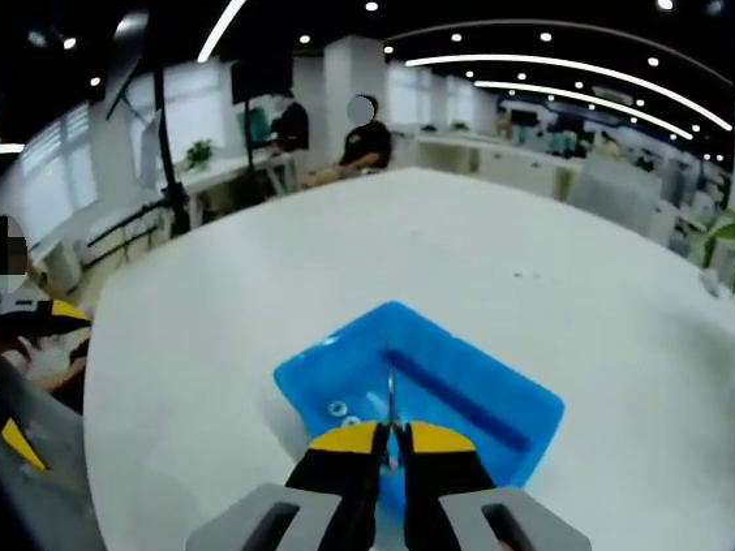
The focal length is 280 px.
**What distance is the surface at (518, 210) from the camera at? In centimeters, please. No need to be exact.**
61 centimeters

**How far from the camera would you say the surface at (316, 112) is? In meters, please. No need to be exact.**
3.44 meters

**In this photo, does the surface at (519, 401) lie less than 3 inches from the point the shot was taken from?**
No

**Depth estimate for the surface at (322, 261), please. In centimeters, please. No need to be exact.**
42 centimeters

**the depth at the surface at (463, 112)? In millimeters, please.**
4560 millimeters

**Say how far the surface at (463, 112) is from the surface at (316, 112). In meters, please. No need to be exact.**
2.98 meters

